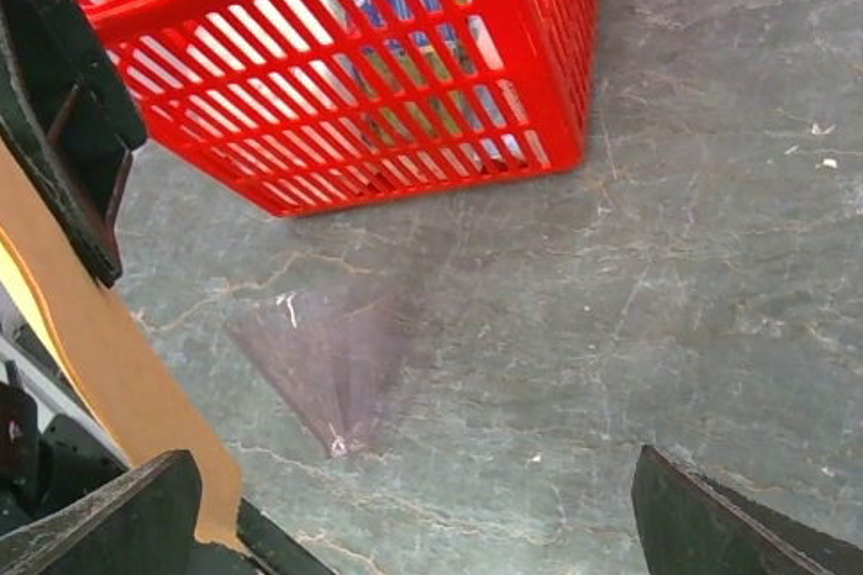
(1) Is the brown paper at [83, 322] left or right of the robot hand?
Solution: left
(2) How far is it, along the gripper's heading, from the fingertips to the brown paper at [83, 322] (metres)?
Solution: 0.032 meters
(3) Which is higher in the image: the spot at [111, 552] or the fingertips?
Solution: the fingertips
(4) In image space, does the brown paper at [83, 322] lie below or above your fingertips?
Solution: above
